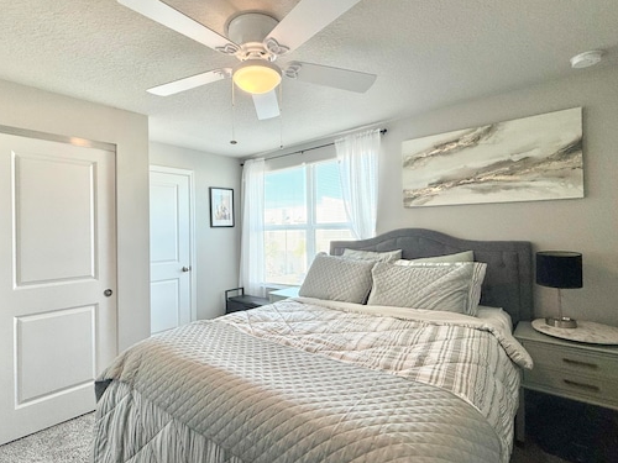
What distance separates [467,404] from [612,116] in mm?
2233

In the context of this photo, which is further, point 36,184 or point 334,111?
point 334,111

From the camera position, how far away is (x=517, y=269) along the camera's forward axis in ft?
8.12

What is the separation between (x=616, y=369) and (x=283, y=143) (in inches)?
129

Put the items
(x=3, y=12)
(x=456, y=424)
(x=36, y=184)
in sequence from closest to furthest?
(x=456, y=424) < (x=3, y=12) < (x=36, y=184)

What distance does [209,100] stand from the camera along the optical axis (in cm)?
253

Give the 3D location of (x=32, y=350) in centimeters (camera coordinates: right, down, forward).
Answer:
(-187, 80, 215)

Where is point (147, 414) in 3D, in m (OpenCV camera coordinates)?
(-0.70, 0.79, 1.41)

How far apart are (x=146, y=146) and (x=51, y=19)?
1.35 meters

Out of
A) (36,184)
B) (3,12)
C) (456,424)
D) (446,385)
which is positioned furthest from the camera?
(36,184)

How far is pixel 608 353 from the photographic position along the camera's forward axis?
6.06ft

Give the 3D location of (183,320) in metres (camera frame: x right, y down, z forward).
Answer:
(-1.51, 1.06, 3.90)

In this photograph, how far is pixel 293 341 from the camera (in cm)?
168

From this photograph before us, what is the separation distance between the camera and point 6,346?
6.70 ft

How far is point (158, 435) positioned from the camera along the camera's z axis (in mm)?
1343

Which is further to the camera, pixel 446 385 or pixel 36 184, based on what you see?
pixel 36 184

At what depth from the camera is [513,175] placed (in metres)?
2.54

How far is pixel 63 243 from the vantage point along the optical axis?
2305mm

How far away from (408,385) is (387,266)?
144cm

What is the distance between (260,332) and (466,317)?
4.07 ft

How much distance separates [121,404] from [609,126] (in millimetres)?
3257

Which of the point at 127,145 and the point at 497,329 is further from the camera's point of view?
the point at 127,145

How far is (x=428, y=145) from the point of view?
9.61ft
